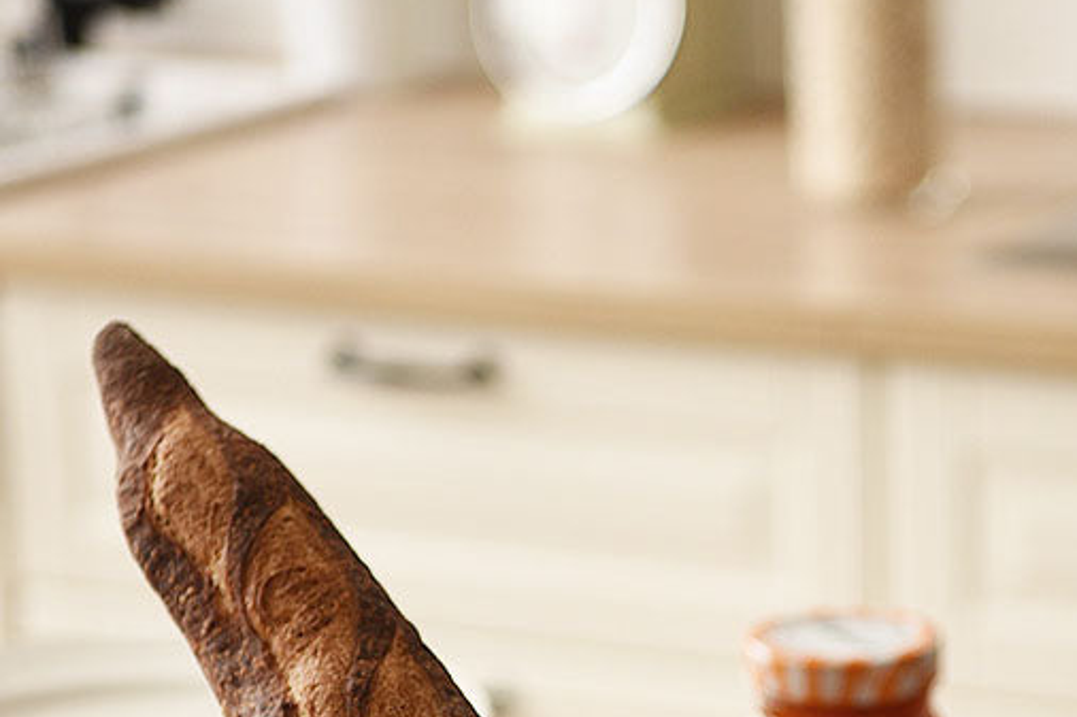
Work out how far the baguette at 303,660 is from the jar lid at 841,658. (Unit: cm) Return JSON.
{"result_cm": 22}
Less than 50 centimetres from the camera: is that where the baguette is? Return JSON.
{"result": false}
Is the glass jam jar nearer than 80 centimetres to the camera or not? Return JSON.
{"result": false}
